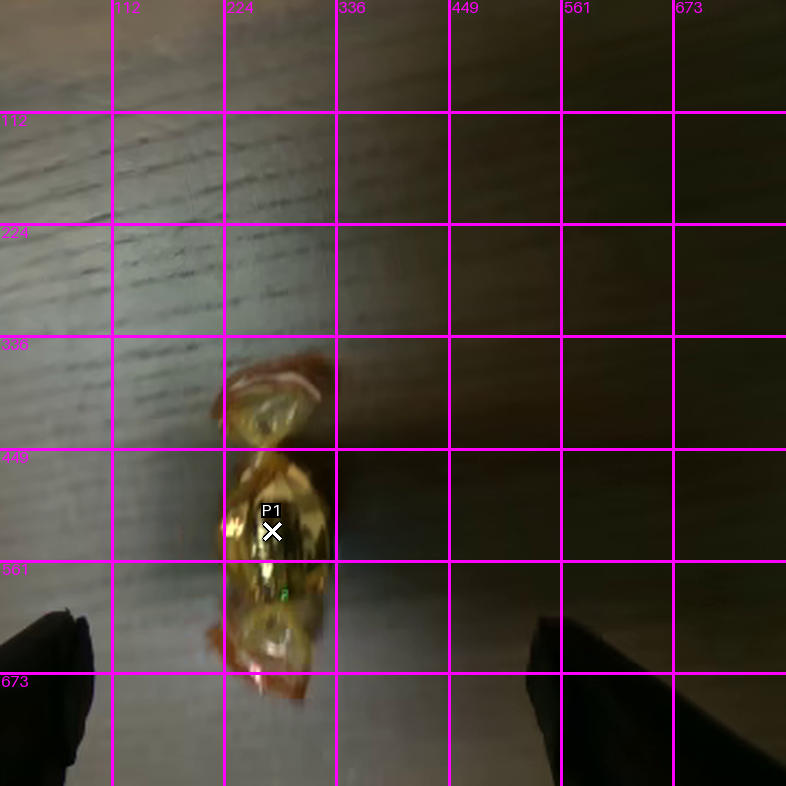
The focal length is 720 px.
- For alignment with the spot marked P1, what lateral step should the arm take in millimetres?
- 9 millimeters left
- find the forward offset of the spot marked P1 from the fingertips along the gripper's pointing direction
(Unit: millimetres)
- 21 millimeters
